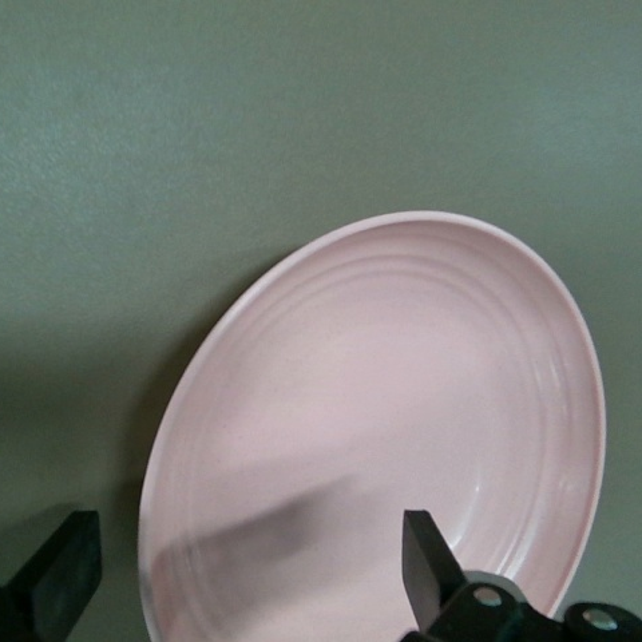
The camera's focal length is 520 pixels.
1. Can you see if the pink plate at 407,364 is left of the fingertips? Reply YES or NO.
NO
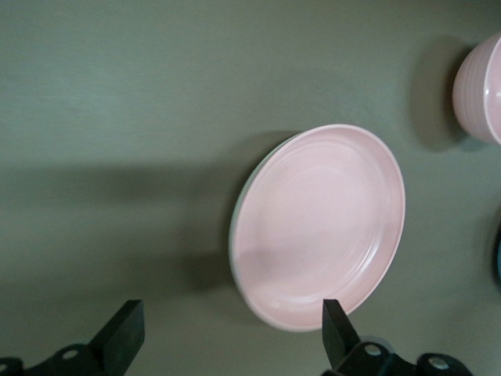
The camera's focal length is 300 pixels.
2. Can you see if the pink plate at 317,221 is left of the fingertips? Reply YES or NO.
NO
